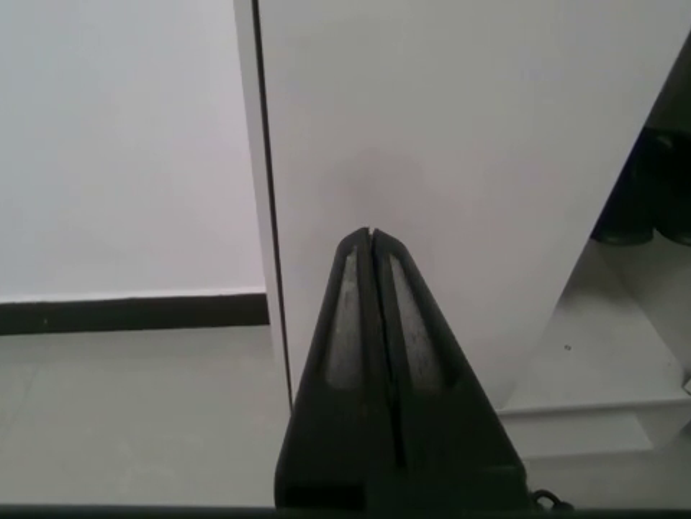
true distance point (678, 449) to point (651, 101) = 68 centimeters
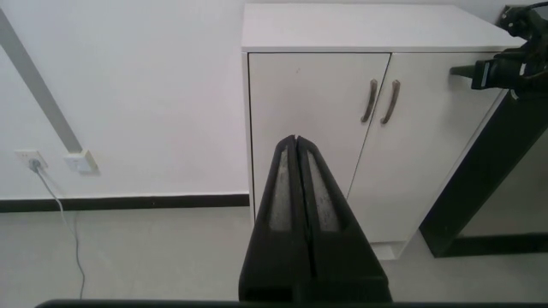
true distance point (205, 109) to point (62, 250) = 85 centimeters
